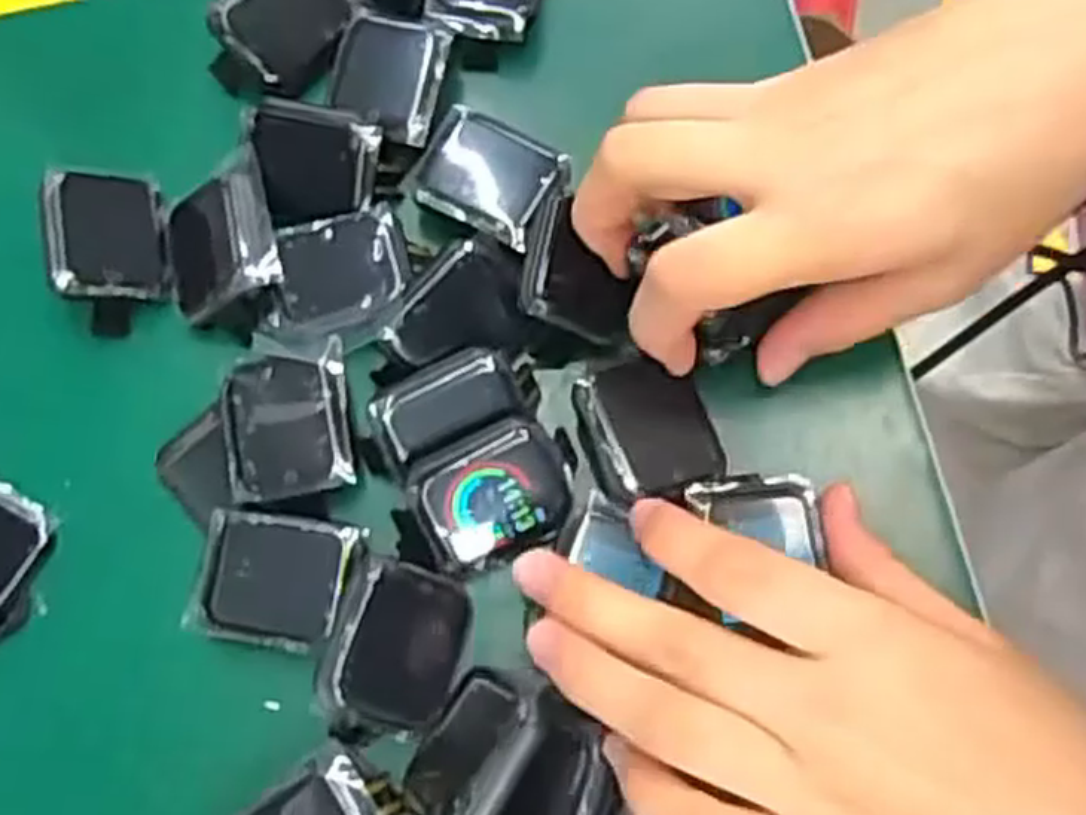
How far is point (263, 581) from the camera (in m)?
0.292
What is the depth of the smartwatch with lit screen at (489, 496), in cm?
29.9
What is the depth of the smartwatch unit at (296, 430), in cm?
31.3
